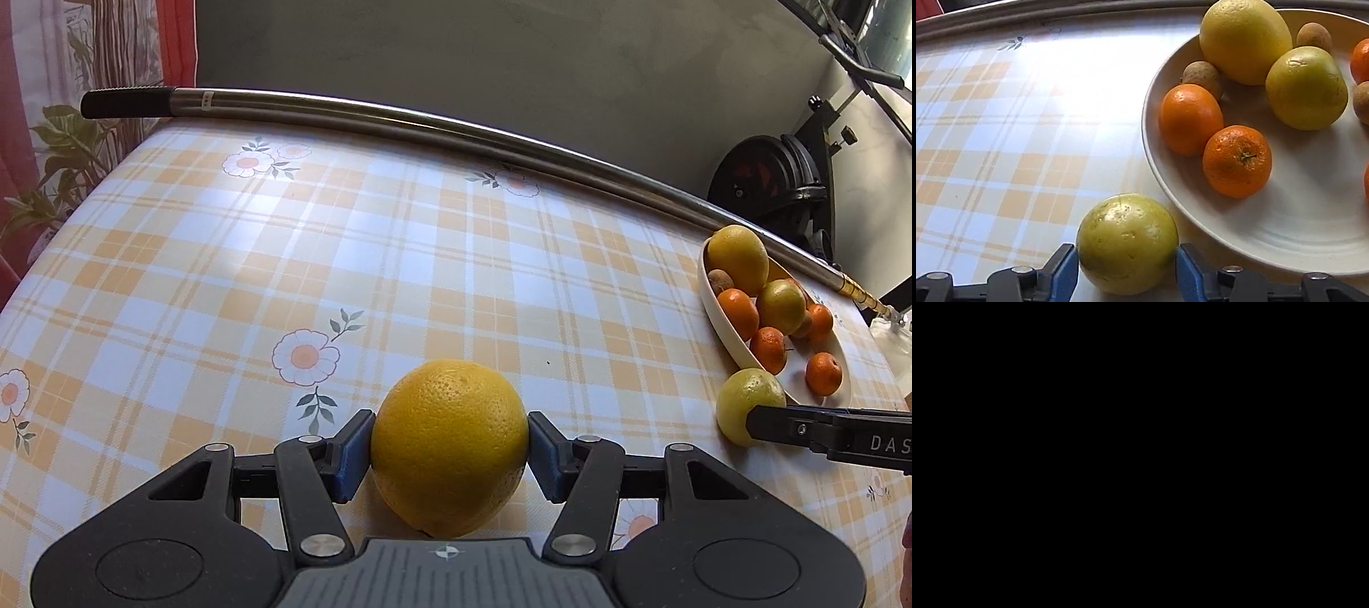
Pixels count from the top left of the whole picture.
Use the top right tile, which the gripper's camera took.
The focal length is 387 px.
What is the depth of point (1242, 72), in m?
0.219
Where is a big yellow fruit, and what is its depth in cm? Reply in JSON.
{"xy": [1244, 38], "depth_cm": 20.8}
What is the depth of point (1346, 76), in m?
0.225
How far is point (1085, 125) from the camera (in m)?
0.259
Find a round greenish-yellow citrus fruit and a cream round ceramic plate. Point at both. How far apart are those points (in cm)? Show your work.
Round greenish-yellow citrus fruit: pixel (1126, 243), depth ≈ 15.6 cm
Cream round ceramic plate: pixel (1307, 239), depth ≈ 17.0 cm
Offset in the image plane ≈ 8.8 cm
Depth offset = 17.0 - 15.6 = 1.4 cm
Total distance = sqrt(offset in the image plane^2 + depth offset^2) = sqrt(8.8^2 + 1.4^2) = 8.9 cm
